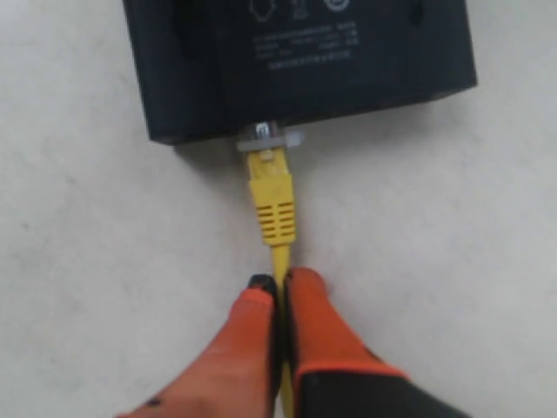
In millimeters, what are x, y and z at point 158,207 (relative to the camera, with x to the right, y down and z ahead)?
(-36, 5, 129)

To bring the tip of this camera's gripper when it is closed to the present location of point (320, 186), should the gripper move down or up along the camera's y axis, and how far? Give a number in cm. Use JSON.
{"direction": "up", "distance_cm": 3.5}

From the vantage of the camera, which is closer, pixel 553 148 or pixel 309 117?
pixel 309 117

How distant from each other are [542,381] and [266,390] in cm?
12.0

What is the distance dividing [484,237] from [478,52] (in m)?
0.058

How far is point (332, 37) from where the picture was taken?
0.105 m

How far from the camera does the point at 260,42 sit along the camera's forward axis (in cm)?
10.4

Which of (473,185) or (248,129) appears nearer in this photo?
(248,129)

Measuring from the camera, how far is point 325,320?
88mm

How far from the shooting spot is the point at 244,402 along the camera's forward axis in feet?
0.202

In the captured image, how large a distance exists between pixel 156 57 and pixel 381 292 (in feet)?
0.314

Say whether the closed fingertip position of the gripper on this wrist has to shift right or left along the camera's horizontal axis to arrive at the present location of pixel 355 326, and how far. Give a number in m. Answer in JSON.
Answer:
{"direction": "right", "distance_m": 0.023}

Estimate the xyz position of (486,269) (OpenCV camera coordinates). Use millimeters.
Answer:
(67, 25, 139)

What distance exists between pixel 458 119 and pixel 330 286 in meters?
0.066

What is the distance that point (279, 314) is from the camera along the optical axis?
107 mm

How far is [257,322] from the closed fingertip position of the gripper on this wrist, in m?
0.033

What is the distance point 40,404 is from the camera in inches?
5.16

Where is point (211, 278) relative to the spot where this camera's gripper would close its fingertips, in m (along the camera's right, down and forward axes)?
(-0.022, -0.007, 0.013)

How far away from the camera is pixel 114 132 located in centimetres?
12.6

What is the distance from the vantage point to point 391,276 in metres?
0.137

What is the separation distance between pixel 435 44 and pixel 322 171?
0.153ft

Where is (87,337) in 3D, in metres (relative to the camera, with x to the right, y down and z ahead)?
(-0.057, 0.044, 0.131)

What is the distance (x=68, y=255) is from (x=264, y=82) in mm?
78

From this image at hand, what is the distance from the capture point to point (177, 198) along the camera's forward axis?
0.129 metres
